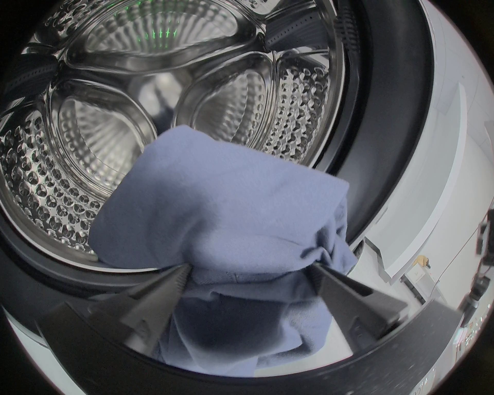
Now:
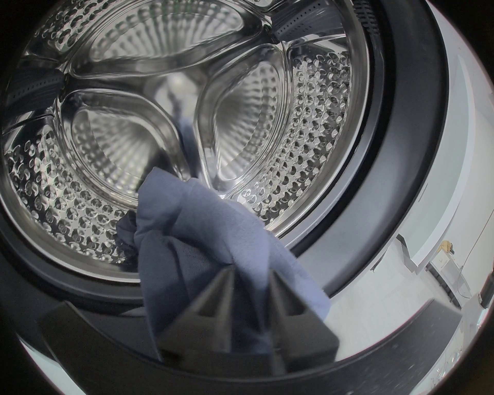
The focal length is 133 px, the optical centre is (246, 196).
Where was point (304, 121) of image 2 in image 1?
[283, 132]
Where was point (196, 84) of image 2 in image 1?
[181, 85]
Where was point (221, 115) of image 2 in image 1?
[203, 116]
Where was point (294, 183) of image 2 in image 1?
hidden
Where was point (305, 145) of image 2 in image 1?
[280, 155]
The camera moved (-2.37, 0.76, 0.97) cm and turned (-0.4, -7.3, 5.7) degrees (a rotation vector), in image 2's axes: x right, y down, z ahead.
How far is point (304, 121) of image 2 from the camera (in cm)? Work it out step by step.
In image 1: (283, 132)
Lens distortion: too large to triangulate
Estimated depth ≈ 24.9 cm
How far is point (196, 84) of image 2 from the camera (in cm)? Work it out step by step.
In image 1: (181, 85)
Lens distortion: too large to triangulate
Estimated depth ≈ 17.4 cm
